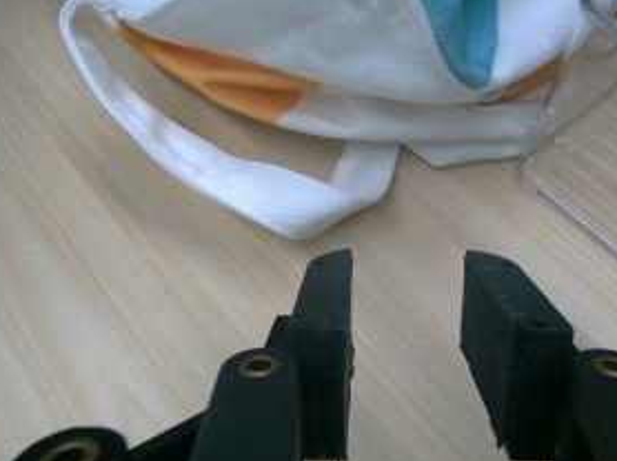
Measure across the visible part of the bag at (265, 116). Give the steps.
True size ≈ 15.1 cm
Edges: (114, 116), (540, 116)
Size in pixels = 540 - 114 = 426 px
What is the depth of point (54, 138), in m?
0.211
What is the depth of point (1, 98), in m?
0.223
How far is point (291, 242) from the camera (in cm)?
18.4
